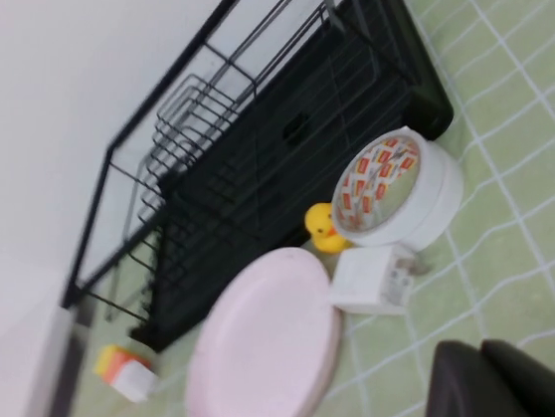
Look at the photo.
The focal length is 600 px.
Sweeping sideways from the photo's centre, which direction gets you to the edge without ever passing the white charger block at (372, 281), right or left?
left
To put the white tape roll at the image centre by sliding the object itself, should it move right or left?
left
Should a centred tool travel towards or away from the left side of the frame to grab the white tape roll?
away from
